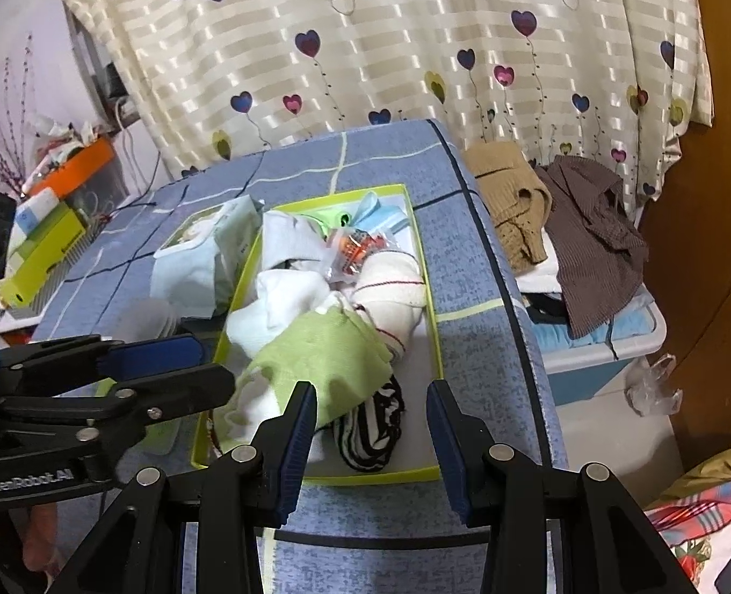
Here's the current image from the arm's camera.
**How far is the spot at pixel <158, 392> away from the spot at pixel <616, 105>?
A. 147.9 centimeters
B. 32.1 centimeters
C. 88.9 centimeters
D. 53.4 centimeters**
C

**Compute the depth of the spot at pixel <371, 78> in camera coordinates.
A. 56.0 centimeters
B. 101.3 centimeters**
A

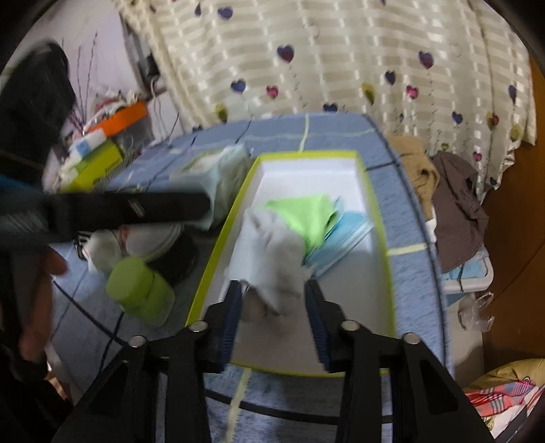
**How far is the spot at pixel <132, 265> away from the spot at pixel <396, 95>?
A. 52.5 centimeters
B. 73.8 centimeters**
B

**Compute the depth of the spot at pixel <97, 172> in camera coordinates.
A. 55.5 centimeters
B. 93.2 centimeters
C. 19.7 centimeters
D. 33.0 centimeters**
A

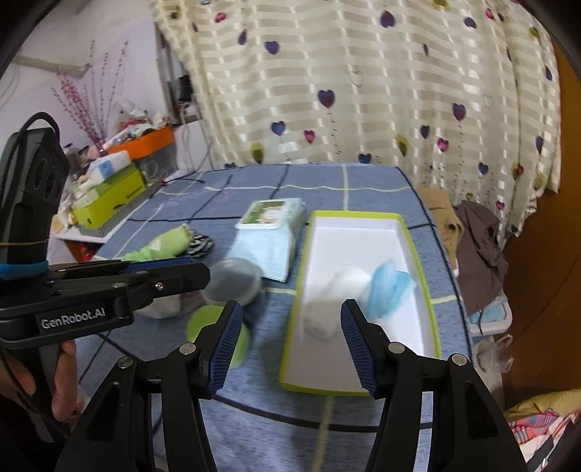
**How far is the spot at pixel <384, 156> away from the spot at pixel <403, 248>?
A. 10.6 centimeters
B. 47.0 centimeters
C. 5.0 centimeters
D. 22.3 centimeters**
B

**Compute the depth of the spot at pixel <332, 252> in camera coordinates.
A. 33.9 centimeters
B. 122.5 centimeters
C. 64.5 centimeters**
A

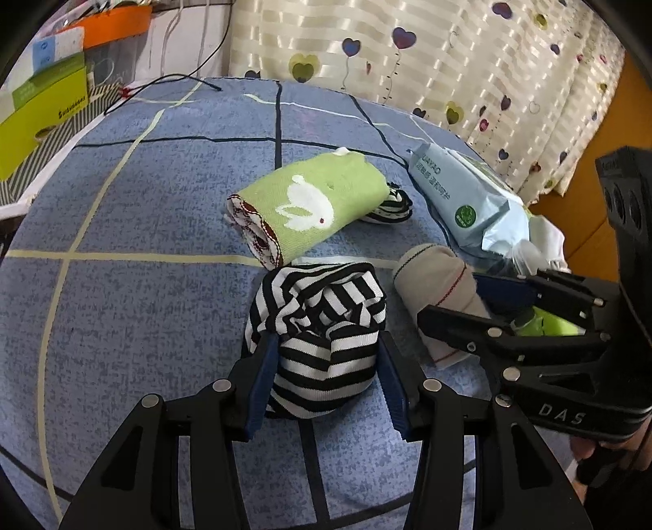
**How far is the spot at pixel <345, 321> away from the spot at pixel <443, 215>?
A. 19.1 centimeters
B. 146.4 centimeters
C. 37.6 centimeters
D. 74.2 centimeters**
A

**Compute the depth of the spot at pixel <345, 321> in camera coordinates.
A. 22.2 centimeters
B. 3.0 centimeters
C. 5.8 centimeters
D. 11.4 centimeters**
D

